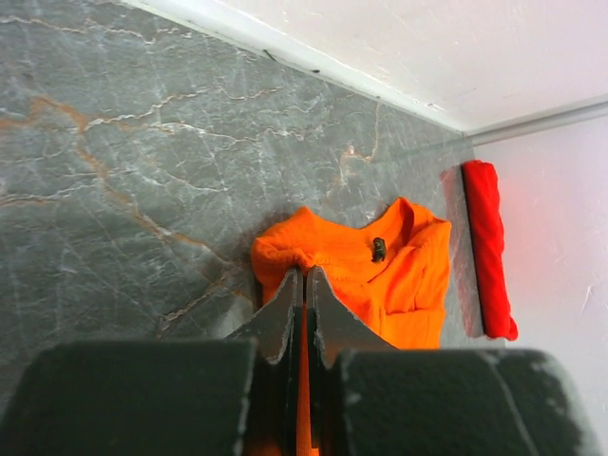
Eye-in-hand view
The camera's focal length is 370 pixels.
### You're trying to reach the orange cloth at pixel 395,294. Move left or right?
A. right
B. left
A

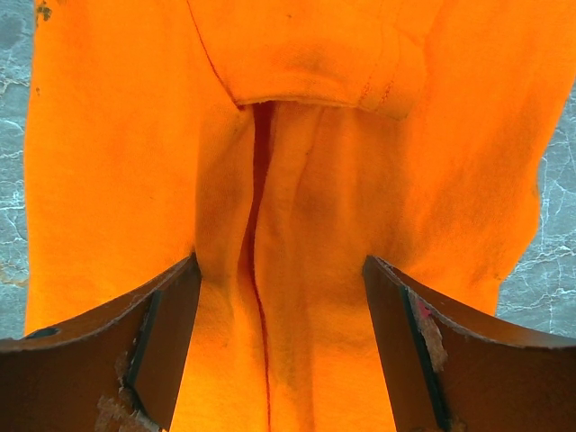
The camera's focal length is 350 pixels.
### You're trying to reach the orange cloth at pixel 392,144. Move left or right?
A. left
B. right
B

